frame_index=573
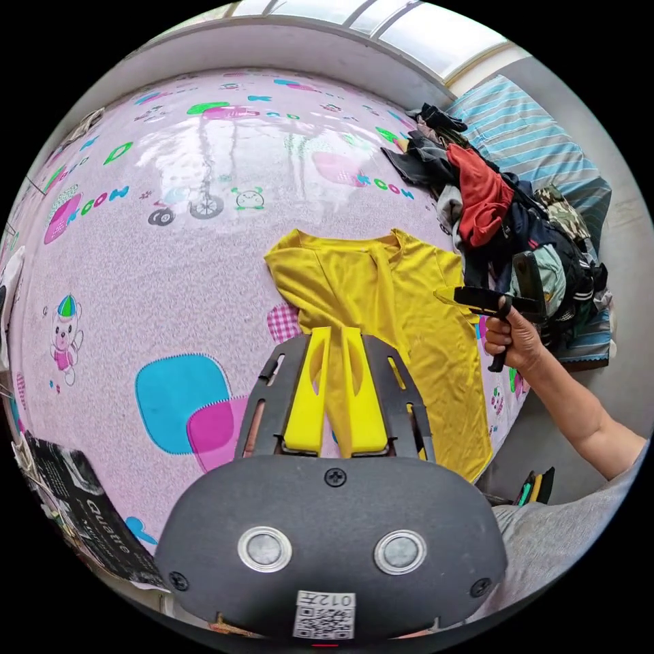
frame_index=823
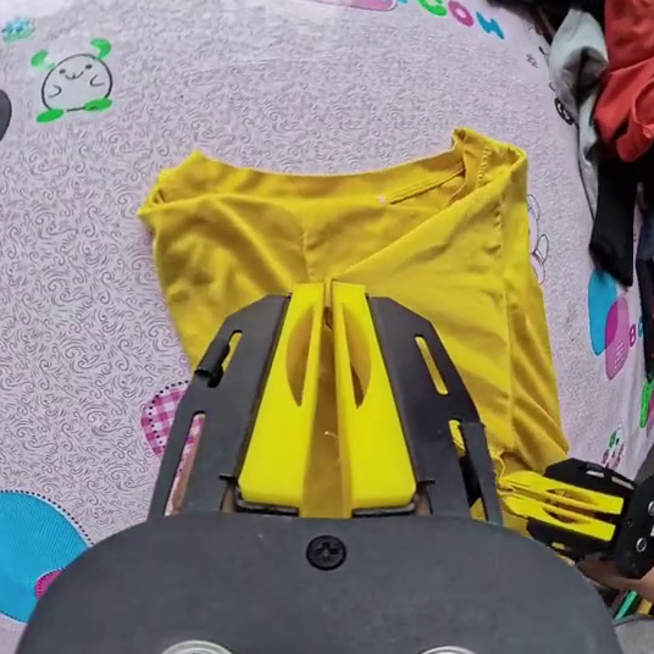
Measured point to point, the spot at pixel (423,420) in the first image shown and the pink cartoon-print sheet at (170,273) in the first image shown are 29.8 cm apart.
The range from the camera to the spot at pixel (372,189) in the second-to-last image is 36.2 cm.
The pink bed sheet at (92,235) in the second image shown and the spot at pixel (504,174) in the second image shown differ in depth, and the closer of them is the pink bed sheet at (92,235) in the second image shown.
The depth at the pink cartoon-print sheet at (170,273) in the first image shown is 19.1 cm.
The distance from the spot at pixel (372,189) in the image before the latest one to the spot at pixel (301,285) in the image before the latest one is 31.8 cm.
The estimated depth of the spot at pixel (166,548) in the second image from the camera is 4.8 cm.
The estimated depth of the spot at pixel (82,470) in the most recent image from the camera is 15.7 cm.
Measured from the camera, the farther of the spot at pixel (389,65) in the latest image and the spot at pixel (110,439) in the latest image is the spot at pixel (389,65) in the latest image.
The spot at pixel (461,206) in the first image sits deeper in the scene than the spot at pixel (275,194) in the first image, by 13.8 cm.
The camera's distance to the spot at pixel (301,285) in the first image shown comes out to 25.3 cm.
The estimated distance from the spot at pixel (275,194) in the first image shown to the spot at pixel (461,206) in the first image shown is 50.9 cm.
